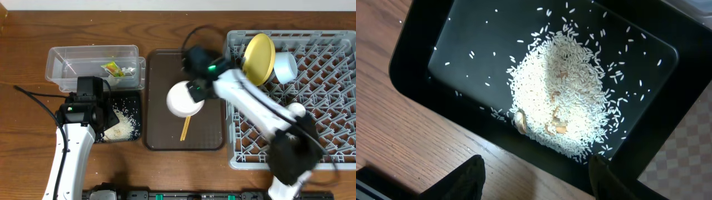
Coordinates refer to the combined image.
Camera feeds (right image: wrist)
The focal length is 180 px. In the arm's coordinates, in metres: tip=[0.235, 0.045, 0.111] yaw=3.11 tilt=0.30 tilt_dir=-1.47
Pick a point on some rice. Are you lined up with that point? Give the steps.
Rice: at (559, 100)
Spot straight below the gripper: (538, 113)
Error right in the image ≈ 0.022 m
Error up in the image ≈ 0.018 m
Image right, in the arm's axes = (cos(yaw), sin(yaw)) = (cos(3.11), sin(3.11)) = (-1.000, 0.032)
Image up, in the arm's axes = (-sin(yaw), cos(yaw)) = (-0.032, -1.000)
Move = error right · image right + error up · image up = 0.022 · (-1.000, 0.032) + 0.018 · (-0.032, -1.000) = (-0.023, -0.017) m
Goal = tip + move = (0.235, 0.045) + (-0.023, -0.017) = (0.212, 0.028) m
Distance to move = √((-0.023)² + (-0.017)²) = 0.029 m
Lined up (within 0.02 m)? 0.029 ≥ 0.02, so no
